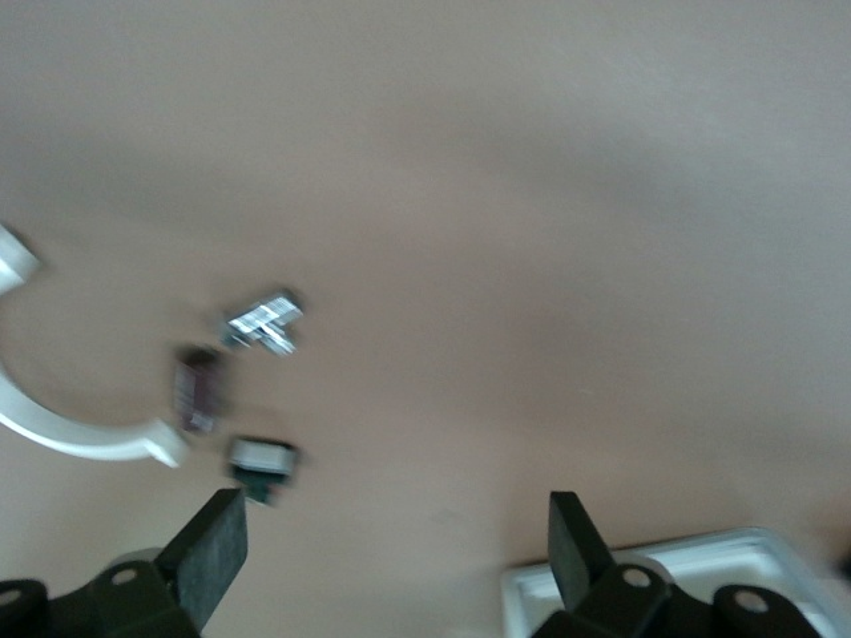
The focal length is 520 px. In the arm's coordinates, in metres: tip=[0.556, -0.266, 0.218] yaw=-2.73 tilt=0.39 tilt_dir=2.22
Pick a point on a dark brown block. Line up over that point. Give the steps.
Dark brown block: pixel (197, 387)
Where the gripper would land: (382, 269)
Gap right in the image ~ -0.138 m
Gap up in the image ~ -0.075 m
Image right, in the arm's axes = (cos(yaw), sin(yaw)) = (cos(-2.73), sin(-2.73)) = (-0.916, -0.400)
Image up, in the arm's axes = (-sin(yaw), cos(yaw)) = (0.400, -0.916)
Move = gap right * image right + gap up * image up = -0.138 * (-0.916, -0.400) + (-0.075) * (0.400, -0.916) = (0.096, 0.124) m
Goal = tip + move = (0.556, -0.266) + (0.096, 0.124) = (0.652, -0.142) m
Distance to move = sqrt(0.096**2 + 0.124**2) = 0.157 m
Already lined up (within 0.02 m)? 0.157 >= 0.02, so no
